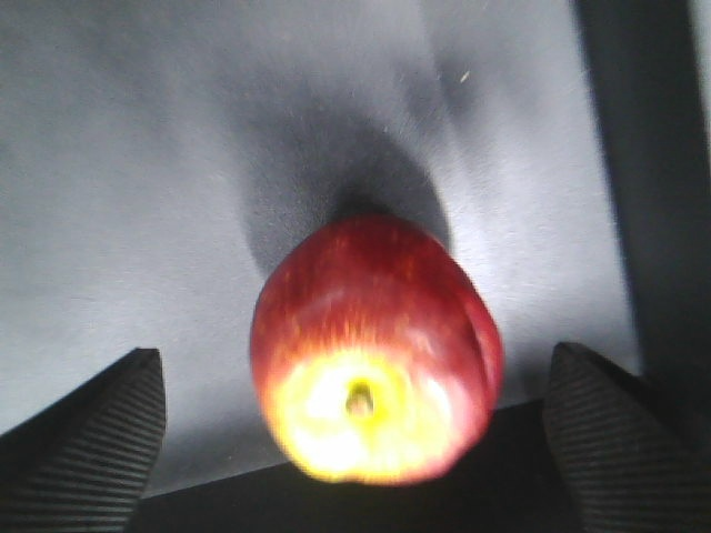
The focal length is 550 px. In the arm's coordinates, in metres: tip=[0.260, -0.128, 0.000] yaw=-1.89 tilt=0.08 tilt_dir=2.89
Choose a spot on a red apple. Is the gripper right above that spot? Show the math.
Red apple: pixel (377, 350)
Going straight down, the gripper lands at: (356, 348)
Gap right in the image: about 0.004 m
Gap up in the image: about -0.001 m
Image right, in the arm's axes = (cos(yaw), sin(yaw)) = (cos(-1.89), sin(-1.89)) = (-0.314, -0.949)
Image up, in the arm's axes = (-sin(yaw), cos(yaw)) = (0.949, -0.314)
Move = gap right * image right + gap up * image up = 0.004 * (-0.314, -0.949) + (-0.001) * (0.949, -0.314) = (-0.002, -0.003) m
Goal = tip + move = (0.260, -0.128) + (-0.002, -0.003) = (0.258, -0.131) m
Distance to move = sqrt((-0.002)^2 + (-0.003)^2) = 0.004 m
Lined up (within 0.02 m)? 0.004 < 0.02, so yes
